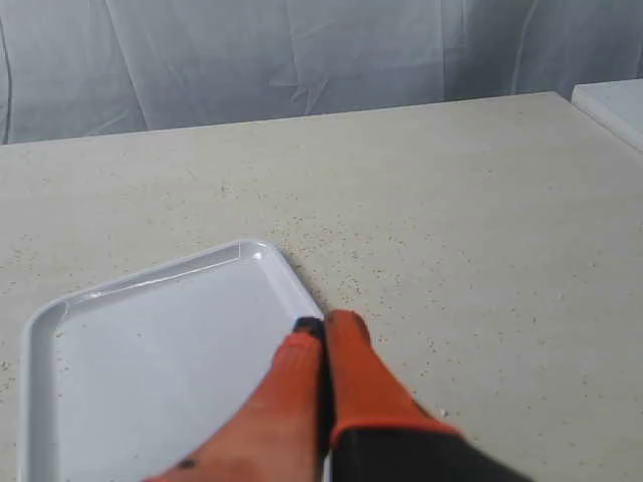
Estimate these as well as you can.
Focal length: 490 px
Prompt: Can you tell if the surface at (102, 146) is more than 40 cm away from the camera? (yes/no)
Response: Yes.

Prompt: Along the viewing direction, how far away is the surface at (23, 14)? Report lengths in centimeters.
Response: Roughly 70.3 cm.

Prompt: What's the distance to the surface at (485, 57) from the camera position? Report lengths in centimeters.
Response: Roughly 76.6 cm.

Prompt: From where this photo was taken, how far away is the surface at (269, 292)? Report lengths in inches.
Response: Roughly 15.3 in.

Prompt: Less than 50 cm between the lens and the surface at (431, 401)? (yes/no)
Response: Yes.

